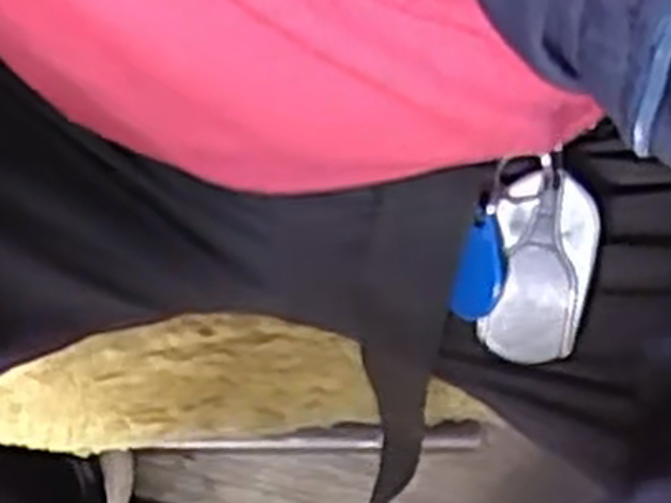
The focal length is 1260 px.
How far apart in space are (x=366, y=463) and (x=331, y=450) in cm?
2.3

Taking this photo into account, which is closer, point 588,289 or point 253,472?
point 588,289

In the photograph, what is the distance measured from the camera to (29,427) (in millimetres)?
556

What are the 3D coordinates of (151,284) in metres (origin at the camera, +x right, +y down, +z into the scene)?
(-0.067, 0.012, 0.454)

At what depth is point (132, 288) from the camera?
17.85 inches

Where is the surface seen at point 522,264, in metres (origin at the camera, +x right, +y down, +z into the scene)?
(0.061, 0.004, 0.416)

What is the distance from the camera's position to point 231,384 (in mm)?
537

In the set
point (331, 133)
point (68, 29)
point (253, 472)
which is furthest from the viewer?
point (253, 472)

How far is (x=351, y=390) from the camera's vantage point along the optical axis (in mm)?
540

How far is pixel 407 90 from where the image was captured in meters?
0.345

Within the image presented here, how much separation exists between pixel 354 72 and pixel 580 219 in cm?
10.9

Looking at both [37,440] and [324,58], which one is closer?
[324,58]

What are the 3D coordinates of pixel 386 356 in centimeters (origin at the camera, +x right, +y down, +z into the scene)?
(1.9, 3.9, 47.2)

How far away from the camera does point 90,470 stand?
0.689 metres

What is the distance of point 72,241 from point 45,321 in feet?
0.130

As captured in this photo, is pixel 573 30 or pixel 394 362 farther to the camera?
pixel 394 362

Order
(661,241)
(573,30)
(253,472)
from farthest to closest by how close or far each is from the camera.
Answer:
(253,472)
(661,241)
(573,30)

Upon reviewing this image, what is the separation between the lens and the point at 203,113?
1.149 feet

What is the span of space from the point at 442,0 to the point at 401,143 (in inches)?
2.72

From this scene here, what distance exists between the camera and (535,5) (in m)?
0.276

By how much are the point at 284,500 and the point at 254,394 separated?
240mm

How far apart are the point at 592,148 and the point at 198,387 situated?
0.687ft

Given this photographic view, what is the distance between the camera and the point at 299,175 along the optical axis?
384 mm
